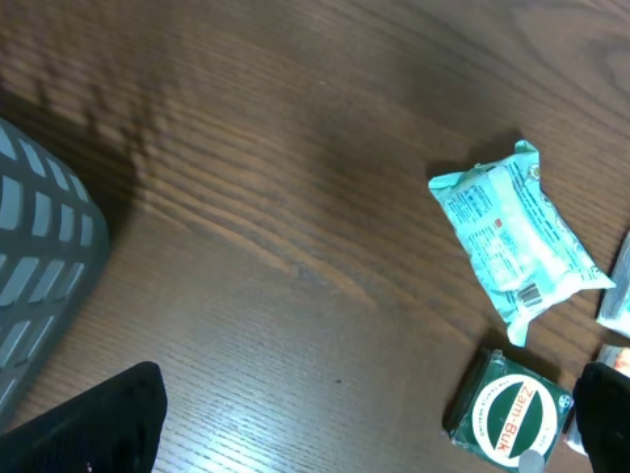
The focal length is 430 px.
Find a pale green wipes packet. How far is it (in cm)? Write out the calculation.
Pixel: (534, 267)
Edge pixels: (478, 164), (556, 303)
Apparent size = √((556 − 478)² + (303 − 164)²) = 159 px
True size ≈ 10.2 cm
Depth = focal length × true size / apparent size = 430 × 10.2 / 159 = 27.6 cm
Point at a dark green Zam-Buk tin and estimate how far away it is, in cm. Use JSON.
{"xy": [504, 419], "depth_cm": 26.7}
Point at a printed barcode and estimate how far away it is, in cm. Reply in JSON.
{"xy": [528, 294], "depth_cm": 27.3}
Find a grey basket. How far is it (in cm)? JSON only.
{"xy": [26, 242], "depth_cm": 17.9}
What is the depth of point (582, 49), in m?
0.338
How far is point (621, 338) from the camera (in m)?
0.308
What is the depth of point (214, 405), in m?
0.275
